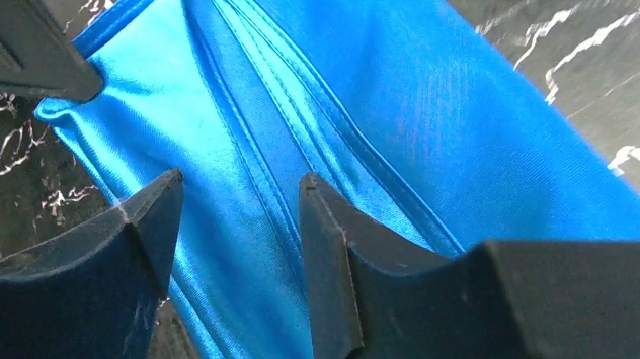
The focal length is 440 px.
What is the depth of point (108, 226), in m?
0.094
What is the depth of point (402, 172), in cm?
15.0
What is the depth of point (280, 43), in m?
0.181
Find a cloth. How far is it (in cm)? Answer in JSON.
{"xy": [290, 64], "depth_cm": 17.8}
